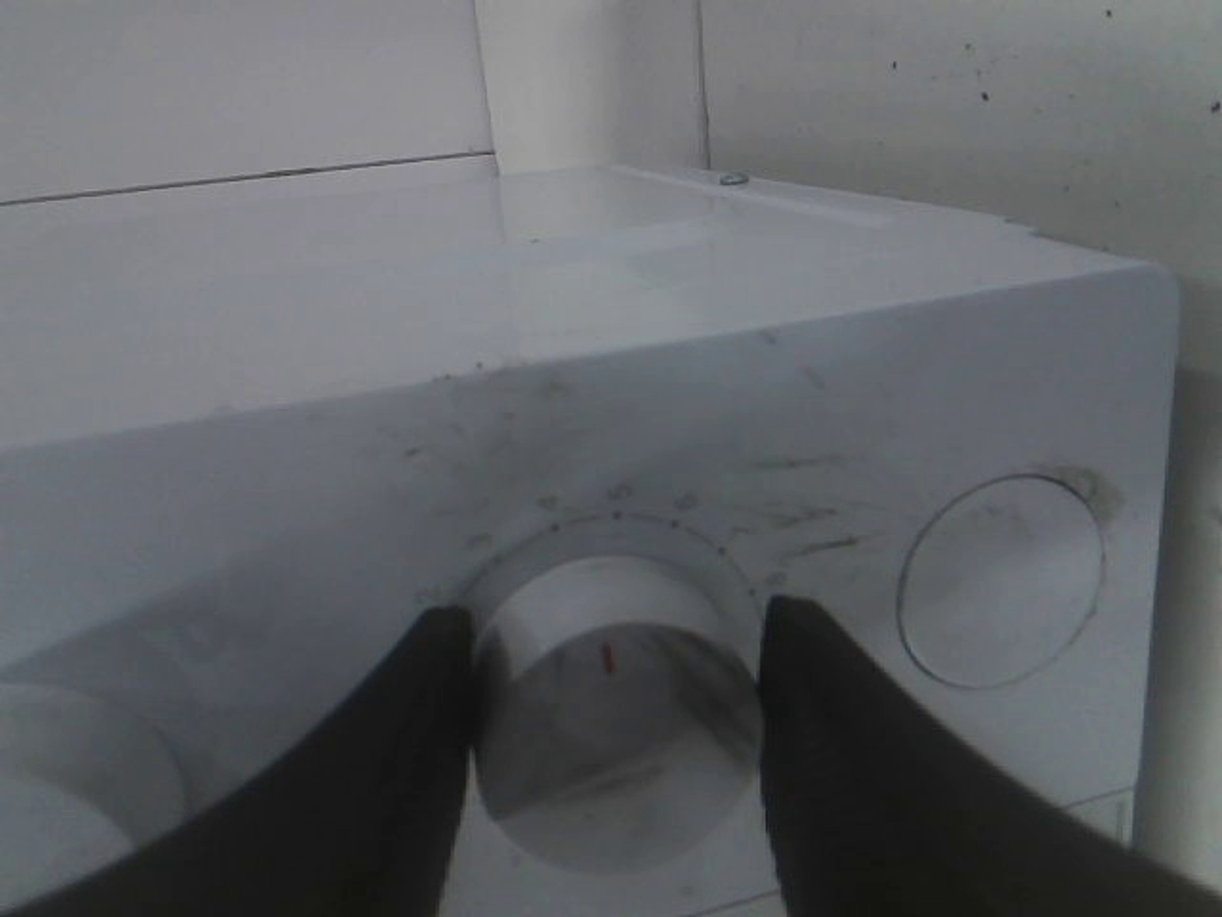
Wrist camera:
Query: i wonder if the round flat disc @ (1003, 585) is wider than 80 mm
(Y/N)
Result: N.
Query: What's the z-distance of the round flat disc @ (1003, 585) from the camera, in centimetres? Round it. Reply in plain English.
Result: The distance between the lens and the round flat disc @ (1003, 585) is 15 cm.
